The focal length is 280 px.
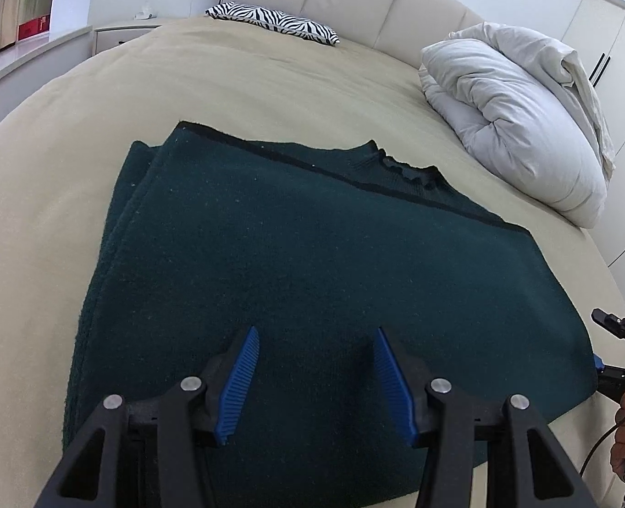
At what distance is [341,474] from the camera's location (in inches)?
3.67

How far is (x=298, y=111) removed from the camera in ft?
1.056

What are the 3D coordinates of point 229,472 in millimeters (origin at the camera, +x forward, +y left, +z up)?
(81, 32, -83)

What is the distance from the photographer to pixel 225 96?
0.956 feet

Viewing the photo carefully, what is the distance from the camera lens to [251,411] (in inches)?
3.96

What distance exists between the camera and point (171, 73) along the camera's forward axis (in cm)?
30.7

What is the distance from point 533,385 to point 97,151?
1.278 feet

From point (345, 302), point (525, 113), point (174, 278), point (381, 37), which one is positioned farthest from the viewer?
point (381, 37)

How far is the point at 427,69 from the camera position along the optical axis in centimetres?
63.8

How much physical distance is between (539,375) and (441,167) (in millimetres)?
315

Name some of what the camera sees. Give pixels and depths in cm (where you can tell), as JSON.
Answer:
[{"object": "folded white duvet", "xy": [522, 114], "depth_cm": 38.8}, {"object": "dark green knitted garment", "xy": [315, 261], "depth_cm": 15.8}, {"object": "beige bed", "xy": [40, 197]}, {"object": "cream headboard", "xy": [361, 0]}, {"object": "zebra-print pillow", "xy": [274, 23], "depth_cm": 88.7}]

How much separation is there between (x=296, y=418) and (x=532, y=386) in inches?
7.22

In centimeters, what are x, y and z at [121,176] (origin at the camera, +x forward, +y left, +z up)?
(15.2, 12.7, 5.2)

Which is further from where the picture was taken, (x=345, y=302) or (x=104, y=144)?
(x=104, y=144)

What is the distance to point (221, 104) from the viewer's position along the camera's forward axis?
0.273 metres

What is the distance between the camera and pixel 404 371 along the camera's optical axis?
0.269ft

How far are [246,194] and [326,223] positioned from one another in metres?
0.054

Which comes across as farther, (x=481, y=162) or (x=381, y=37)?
(x=381, y=37)
